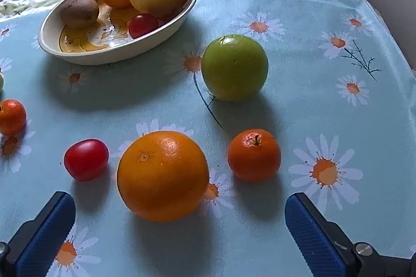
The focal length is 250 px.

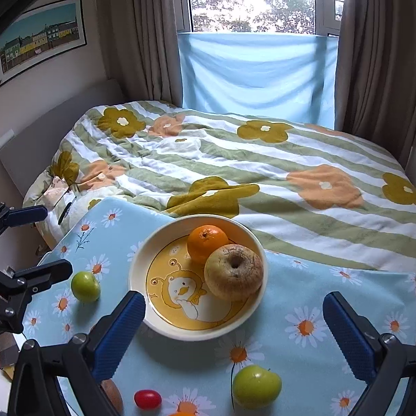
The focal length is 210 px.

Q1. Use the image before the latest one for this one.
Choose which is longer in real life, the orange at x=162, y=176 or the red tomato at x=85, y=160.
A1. The orange

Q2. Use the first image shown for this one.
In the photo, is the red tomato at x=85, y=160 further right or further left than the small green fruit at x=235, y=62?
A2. Left

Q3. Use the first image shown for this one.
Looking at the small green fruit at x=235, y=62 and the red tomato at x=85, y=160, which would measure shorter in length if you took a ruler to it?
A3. The red tomato

